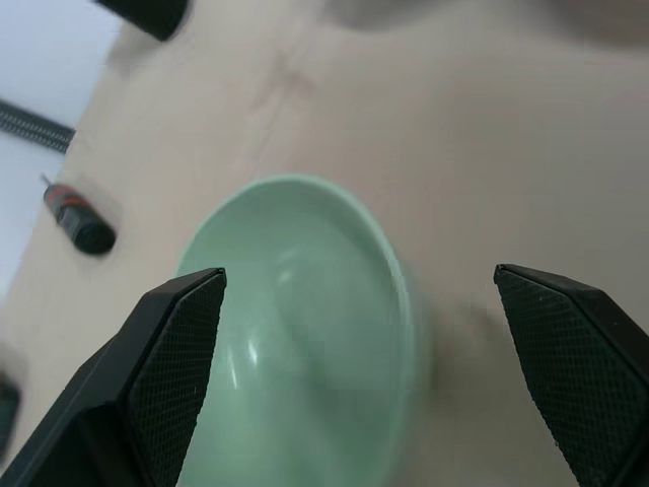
Prompt: Estimate the true distance between the surface at [290, 320] and the surface at [187, 390].
A) 4.5in B) 13.3in C) 7.8in D) 22.8in
Response: A) 4.5in

Prompt: Which of the two, the surface at [159, 346] or the surface at [531, 365], is further from the camera?
A) the surface at [531, 365] B) the surface at [159, 346]
Response: A) the surface at [531, 365]

Prompt: Along the viewing direction, how far away is the surface at [154, 320]?
A) 2.7in B) 1.6in
Response: A) 2.7in

Prompt: Looking at this photo, what's the depth of the surface at [562, 290]?
A) 2.0in B) 1.4in C) 3.0in
Response: C) 3.0in

Prompt: Based on this photo, what's the distance between the surface at [573, 351] and the surface at [159, 346]?
A) 2.9in B) 1.7in
Response: A) 2.9in

